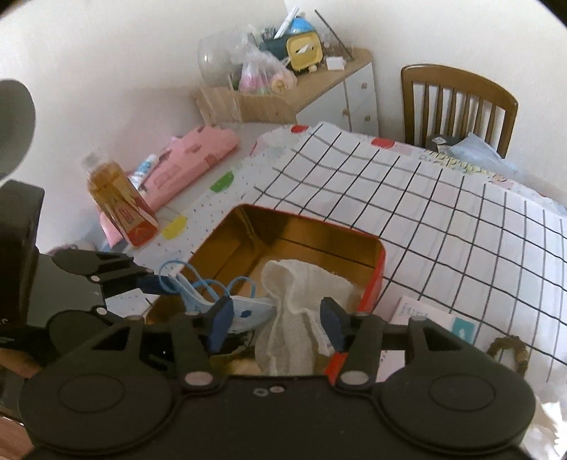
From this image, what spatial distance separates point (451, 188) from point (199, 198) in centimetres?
41.4

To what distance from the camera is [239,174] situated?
1.548 feet

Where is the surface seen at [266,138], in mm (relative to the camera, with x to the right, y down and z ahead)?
(-23, -208, 503)

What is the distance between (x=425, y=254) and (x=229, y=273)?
0.785 ft

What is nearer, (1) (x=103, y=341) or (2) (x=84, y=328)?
(1) (x=103, y=341)

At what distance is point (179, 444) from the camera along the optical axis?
3.5 centimetres

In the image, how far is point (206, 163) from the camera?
0.502 metres

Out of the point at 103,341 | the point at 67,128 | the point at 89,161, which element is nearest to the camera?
the point at 103,341

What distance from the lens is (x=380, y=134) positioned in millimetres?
1074

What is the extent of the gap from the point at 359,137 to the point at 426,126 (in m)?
0.647

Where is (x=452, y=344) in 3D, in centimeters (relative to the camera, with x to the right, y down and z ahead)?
(5.7, 3.4, 6.8)

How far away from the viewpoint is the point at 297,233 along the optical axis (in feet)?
0.982

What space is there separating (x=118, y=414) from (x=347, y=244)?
251mm

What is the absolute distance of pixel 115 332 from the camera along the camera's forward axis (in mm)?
75

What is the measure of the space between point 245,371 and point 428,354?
219 mm

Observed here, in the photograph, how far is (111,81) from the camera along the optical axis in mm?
485

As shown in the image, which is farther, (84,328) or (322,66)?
(322,66)

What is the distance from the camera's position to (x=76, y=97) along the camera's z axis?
431 millimetres

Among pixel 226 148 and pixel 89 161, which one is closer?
pixel 89 161

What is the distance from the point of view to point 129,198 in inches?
14.40

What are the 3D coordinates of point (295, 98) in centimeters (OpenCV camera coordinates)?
(4.3, -36.3, 60.1)

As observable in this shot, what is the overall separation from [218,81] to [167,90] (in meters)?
0.160

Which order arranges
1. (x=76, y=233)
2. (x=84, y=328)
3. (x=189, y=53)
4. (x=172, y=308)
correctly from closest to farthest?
(x=84, y=328)
(x=172, y=308)
(x=76, y=233)
(x=189, y=53)
